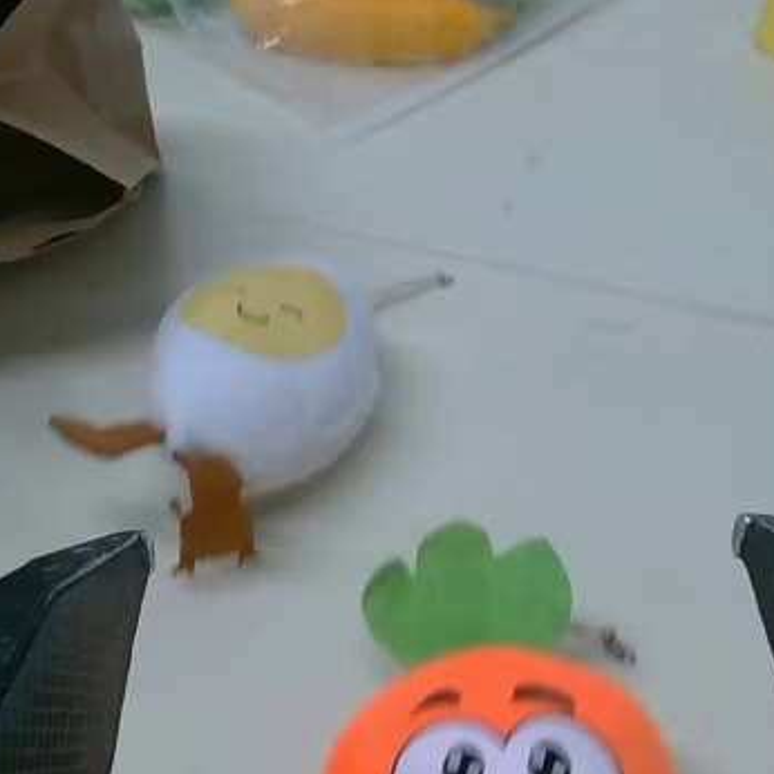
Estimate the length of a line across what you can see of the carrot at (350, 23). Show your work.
Actual size ≈ 14.2 cm
Edge pixels: (236, 14), (494, 36)
Size in pixels = √((494 − 236)² + (36 − 14)²) = 259 px
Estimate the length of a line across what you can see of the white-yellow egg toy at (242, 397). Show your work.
Actual size ≈ 5.9 cm
Edge pixels: (166, 316), (314, 474)
Size in pixels = √((314 − 166)² + (474 − 316)²) = 216 px
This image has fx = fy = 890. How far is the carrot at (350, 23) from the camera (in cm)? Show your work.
Distance from the camera = focal length × actual size / size in pixels = 890 × 14.2 / 259 = 48.8 cm
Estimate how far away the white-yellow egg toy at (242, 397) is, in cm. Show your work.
Distance from the camera = focal length × actual size / size in pixels = 890 × 5.9 / 216 = 24.3 cm
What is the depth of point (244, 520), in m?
0.222
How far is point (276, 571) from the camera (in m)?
0.231
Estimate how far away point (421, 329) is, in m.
0.303
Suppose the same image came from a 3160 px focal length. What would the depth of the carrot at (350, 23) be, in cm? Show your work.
Distance from the camera = focal length × actual size / size in pixels = 3160 × 14.2 / 259 = 173.3 cm
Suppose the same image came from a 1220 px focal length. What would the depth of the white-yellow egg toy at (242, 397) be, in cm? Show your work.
Distance from the camera = focal length × actual size / size in pixels = 1220 × 5.9 / 216 = 33.3 cm
